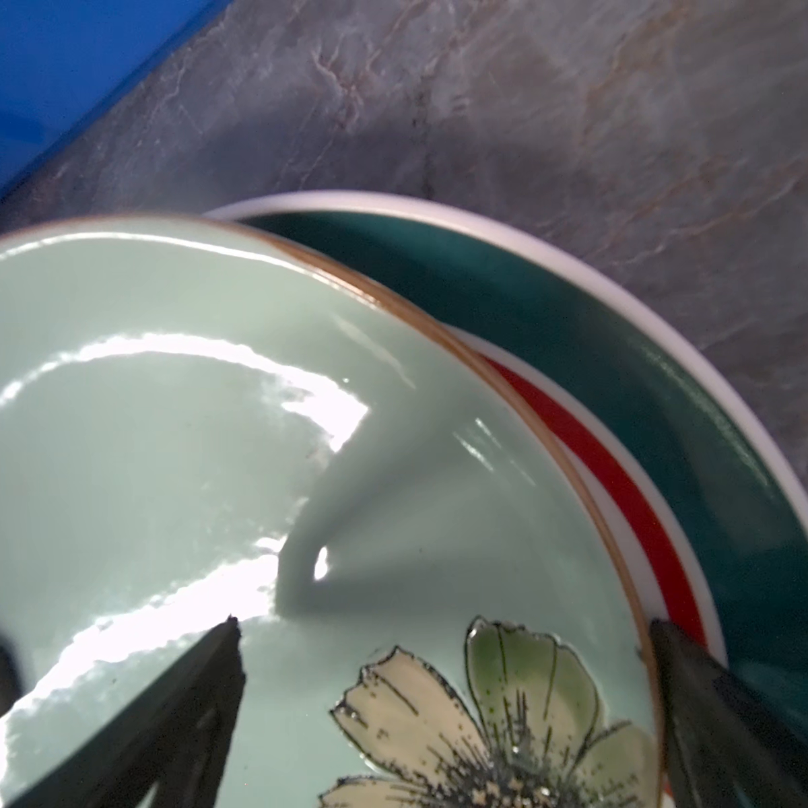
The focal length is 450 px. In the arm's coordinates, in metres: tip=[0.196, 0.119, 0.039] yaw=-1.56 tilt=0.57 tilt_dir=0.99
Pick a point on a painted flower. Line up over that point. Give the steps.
Painted flower: pixel (537, 753)
Where the gripper would land: (440, 646)
Gap right in the picture ≈ 0.021 m
Gap up in the picture ≈ -0.017 m
Picture right, in the arm's axes = (cos(yaw), sin(yaw)) = (cos(-1.56), sin(-1.56)) = (0.011, -1.000)
Picture up, in the arm's axes = (-sin(yaw), cos(yaw)) = (1.000, 0.011)
Move = gap right × picture right + gap up × picture up = 0.021 × (0.011, -1.000) + (-0.017) × (1.000, 0.011) = (-0.017, -0.021) m
Target = tip + move = (0.196, 0.119) + (-0.017, -0.021) = (0.179, 0.098) m
Distance to move = √((-0.017)² + (-0.021)²) = 0.027 m
Lined up before moving (within 0.02 m)? 0.027 ≥ 0.02, so no
